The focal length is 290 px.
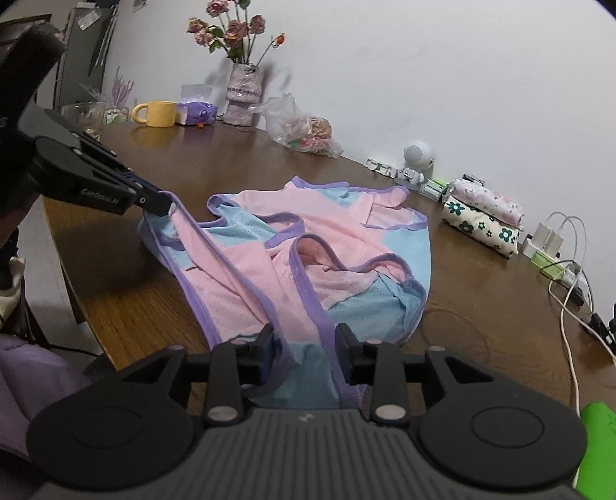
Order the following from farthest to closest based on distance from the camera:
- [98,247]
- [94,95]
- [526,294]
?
1. [94,95]
2. [526,294]
3. [98,247]

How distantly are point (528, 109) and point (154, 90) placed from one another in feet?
6.29

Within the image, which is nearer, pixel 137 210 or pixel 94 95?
pixel 137 210

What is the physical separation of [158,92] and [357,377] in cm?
193.1

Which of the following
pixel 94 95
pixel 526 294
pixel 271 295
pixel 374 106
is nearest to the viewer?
pixel 271 295

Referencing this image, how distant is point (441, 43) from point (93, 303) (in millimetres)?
916

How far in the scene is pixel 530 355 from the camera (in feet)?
0.75

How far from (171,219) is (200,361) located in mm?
178

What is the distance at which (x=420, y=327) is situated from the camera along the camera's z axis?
23.2cm

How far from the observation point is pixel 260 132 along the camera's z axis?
0.90m

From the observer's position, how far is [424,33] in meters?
0.58

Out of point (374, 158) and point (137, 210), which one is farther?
point (374, 158)

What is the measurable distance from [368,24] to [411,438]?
1.00 m

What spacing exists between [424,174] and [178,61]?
145.5 cm

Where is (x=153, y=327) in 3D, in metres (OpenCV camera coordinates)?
(-0.101, 0.043, 0.164)

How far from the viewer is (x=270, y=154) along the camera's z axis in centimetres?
63.7

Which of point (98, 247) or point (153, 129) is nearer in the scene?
point (98, 247)

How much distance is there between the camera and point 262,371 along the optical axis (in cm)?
8.8

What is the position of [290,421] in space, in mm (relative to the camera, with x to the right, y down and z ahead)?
(-4, 34, 54)

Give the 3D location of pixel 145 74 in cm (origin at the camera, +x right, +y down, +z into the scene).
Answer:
(-112.2, -128.8, 142.9)

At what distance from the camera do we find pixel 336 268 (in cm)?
25.5

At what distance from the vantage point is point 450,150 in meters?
0.67

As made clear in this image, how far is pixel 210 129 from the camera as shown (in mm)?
795
